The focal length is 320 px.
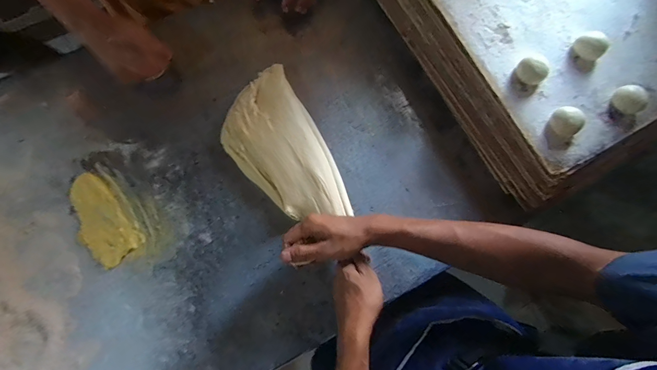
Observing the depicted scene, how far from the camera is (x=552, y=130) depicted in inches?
18.73

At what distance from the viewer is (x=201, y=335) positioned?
1.542 feet

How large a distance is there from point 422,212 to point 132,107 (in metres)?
0.52

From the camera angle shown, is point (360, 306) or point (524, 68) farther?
point (524, 68)

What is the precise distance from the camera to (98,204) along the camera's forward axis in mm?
505

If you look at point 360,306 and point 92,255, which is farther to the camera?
point 92,255

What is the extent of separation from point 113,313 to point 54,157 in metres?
0.27

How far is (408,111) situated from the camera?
583 millimetres

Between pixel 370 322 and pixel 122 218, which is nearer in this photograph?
pixel 370 322

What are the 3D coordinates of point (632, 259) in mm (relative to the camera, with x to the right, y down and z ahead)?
(299, 74, 316)

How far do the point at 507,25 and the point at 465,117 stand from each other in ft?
0.50

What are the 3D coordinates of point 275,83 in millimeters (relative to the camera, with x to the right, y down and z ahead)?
(-91, -174, 550)

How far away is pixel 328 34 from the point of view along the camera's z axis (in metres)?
0.62

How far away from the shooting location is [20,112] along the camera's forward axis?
0.55 m

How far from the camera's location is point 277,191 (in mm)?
505

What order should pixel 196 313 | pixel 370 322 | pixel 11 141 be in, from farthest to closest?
pixel 11 141, pixel 196 313, pixel 370 322

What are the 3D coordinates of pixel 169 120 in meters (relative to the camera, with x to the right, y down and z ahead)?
(-0.269, -0.108, 0.543)

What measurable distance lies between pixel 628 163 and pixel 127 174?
1066 millimetres

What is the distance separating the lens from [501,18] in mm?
516

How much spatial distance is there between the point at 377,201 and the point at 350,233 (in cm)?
13.8

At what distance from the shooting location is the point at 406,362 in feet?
1.43

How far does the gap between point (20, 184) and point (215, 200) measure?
0.30 meters

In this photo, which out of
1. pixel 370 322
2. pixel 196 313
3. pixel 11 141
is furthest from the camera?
pixel 11 141
